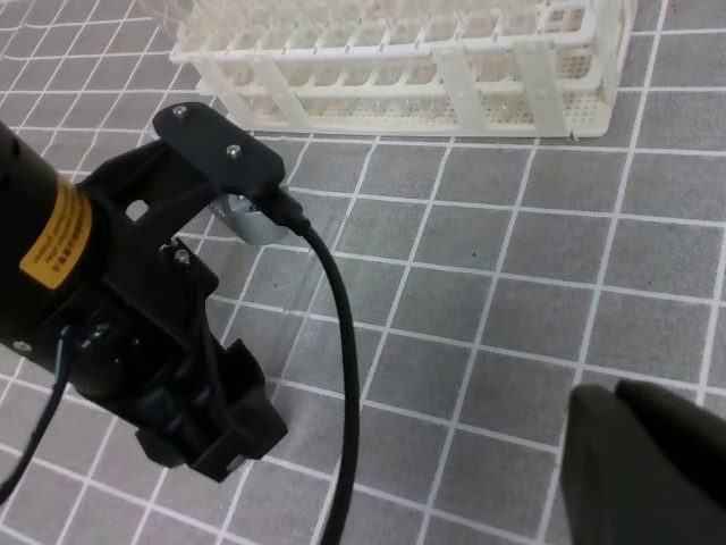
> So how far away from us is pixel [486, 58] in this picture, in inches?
~13.0 inches
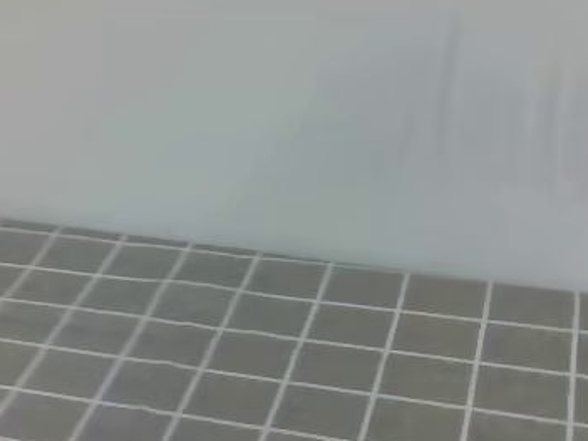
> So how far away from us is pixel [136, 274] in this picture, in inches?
~25.2 inches
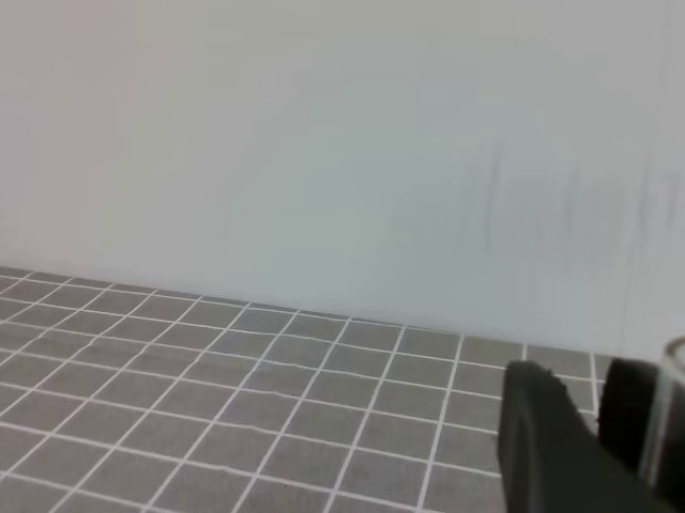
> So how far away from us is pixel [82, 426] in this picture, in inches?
~16.8 inches
